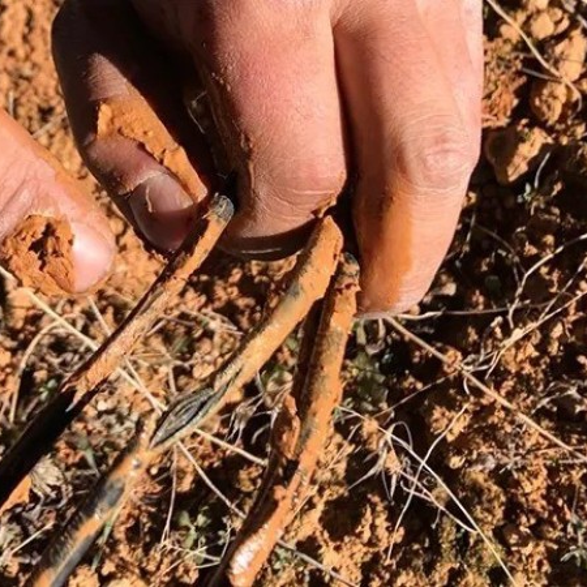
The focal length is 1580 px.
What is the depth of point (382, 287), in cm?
25.7
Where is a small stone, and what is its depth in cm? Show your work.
Position in the image: (514, 151)
Edge pixels: (492, 167), (544, 131)
Apparent size = √((544 - 492)² + (167 - 131)²) = 63 px
Real size ≈ 1.3 cm
Distance from the camera = focal length × real size / apparent size = 1580 × 1.3 / 63 = 32.6 cm
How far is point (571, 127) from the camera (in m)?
0.321
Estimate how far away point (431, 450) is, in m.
0.314
